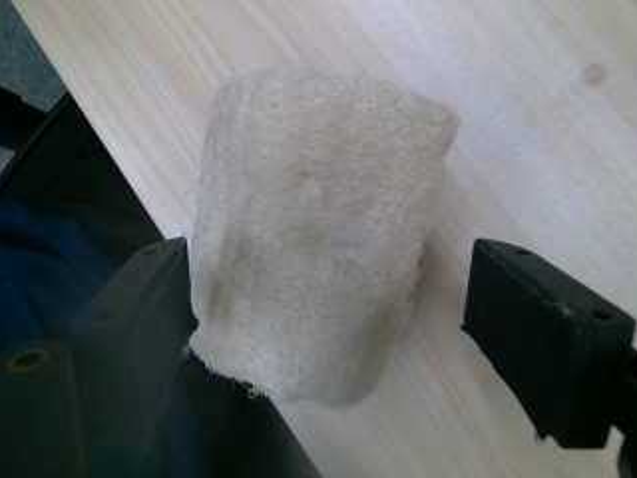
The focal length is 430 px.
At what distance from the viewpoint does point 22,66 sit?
1.027m

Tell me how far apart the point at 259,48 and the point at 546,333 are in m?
0.134

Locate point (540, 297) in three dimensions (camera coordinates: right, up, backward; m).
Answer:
(0.038, -0.010, -0.076)

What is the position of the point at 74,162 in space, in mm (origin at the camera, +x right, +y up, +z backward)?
(-173, 54, -295)

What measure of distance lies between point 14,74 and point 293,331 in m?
1.282

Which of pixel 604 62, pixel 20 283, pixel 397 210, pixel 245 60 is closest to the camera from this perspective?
pixel 397 210

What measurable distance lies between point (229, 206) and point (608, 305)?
0.076 m

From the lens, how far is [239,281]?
0.098 metres

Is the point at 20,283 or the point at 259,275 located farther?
the point at 20,283

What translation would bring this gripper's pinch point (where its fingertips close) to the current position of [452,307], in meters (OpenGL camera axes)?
(0.044, -0.017, -0.036)

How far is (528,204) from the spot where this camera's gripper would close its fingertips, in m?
0.073

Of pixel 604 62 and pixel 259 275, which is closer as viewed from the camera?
pixel 259 275

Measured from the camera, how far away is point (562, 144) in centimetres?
13.7

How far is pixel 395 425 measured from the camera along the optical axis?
0.156 m

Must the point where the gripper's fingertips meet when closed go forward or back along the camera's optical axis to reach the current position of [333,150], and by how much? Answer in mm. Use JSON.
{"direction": "back", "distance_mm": 18}

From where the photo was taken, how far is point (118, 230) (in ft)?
0.827

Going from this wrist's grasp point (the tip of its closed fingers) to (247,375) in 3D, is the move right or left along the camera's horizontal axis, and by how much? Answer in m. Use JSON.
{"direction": "left", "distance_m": 0.019}

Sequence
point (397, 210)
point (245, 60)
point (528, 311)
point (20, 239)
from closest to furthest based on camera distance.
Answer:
point (528, 311), point (397, 210), point (245, 60), point (20, 239)

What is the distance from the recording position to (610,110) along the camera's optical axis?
133mm

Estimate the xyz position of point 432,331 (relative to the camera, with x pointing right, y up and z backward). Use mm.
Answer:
(39, -32, -151)

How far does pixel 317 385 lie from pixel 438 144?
6.4cm

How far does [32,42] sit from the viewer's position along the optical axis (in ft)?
3.303

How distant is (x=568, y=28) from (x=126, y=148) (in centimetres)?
16.3

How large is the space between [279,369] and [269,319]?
13 mm

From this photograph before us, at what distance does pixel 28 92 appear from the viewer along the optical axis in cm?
103.1

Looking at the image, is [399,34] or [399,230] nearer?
[399,230]

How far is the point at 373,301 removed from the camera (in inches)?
4.11
